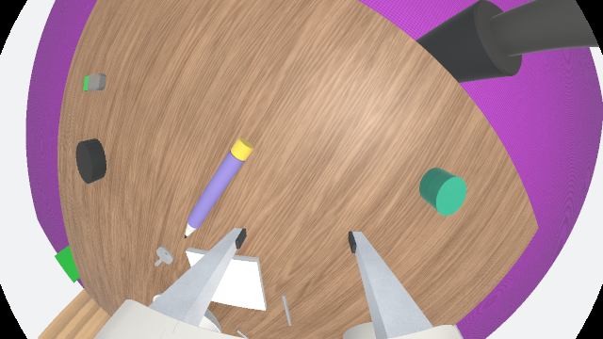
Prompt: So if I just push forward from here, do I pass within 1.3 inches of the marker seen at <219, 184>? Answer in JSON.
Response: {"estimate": false}

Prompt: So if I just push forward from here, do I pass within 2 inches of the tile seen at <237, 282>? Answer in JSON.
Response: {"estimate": false}

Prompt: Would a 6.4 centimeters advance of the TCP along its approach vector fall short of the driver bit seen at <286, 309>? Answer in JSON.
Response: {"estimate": false}

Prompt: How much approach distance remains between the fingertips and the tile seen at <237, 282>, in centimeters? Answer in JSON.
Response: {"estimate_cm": 3.3}

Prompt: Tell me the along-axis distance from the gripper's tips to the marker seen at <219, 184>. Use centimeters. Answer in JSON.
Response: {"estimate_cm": 2.5}

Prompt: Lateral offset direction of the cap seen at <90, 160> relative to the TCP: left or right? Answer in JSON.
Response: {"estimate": "left"}

